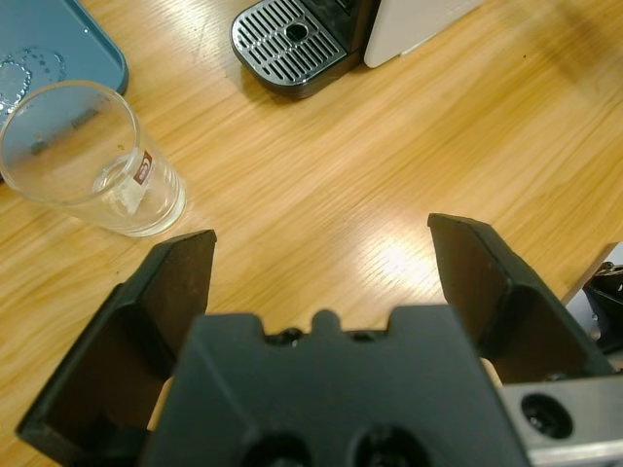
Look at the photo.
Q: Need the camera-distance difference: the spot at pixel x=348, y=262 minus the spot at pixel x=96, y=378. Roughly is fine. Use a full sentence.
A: In this image, the spot at pixel x=348, y=262 is behind the spot at pixel x=96, y=378 by roughly 176 mm.
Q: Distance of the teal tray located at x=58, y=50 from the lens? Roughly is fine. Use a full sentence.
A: The teal tray located at x=58, y=50 has a depth from the camera of 238 mm.
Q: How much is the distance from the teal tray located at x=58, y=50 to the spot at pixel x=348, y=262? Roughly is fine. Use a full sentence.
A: The real-world distance between the teal tray located at x=58, y=50 and the spot at pixel x=348, y=262 is approximately 307 mm.
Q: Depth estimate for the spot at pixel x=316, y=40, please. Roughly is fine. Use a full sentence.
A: From the viewpoint of this photo, the spot at pixel x=316, y=40 is 244 mm away.
